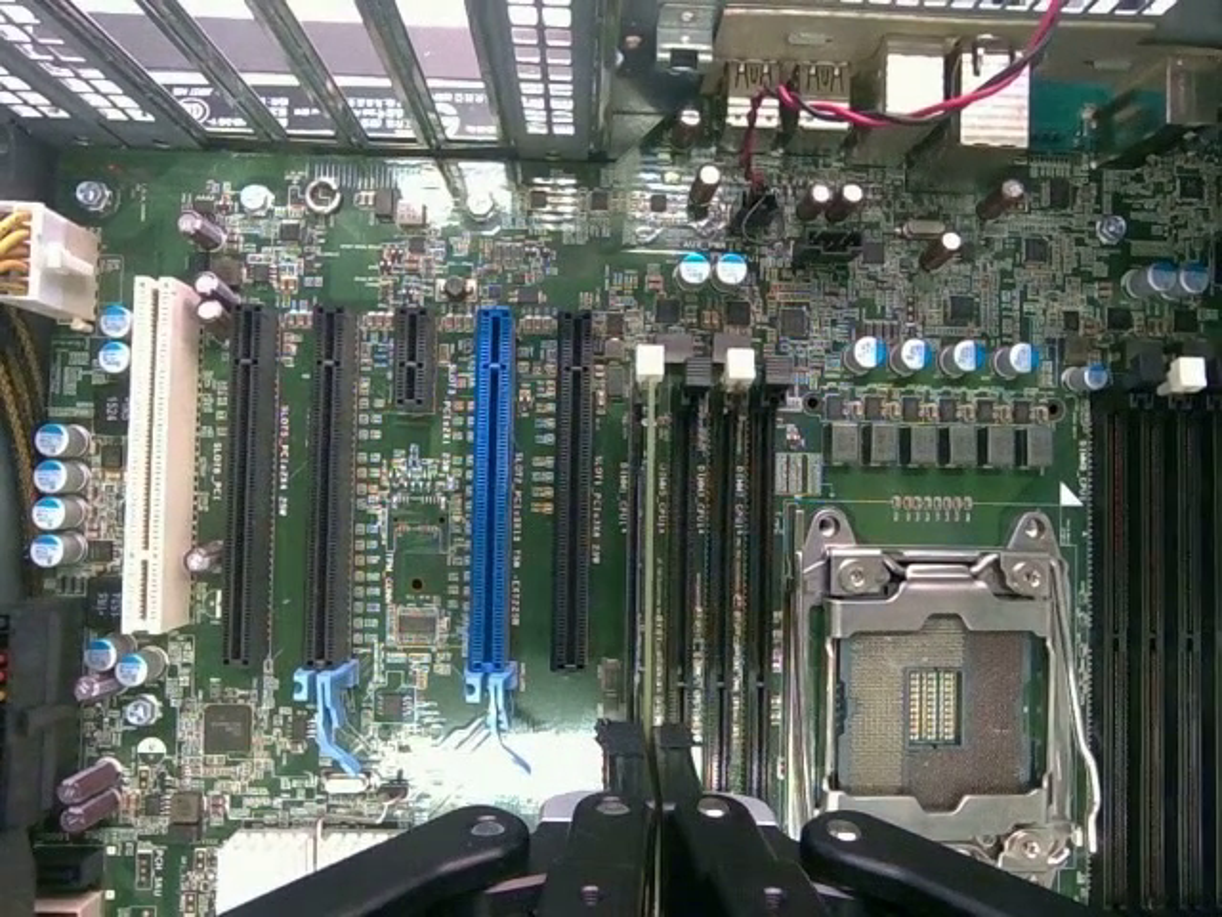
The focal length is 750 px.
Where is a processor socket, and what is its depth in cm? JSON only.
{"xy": [944, 688], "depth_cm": 19.6}
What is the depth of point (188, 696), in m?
0.191
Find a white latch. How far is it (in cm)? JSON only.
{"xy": [650, 360], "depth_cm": 18.0}
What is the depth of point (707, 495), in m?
0.197
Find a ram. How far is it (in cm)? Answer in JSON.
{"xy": [650, 553], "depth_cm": 19.1}
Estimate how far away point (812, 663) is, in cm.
19.5
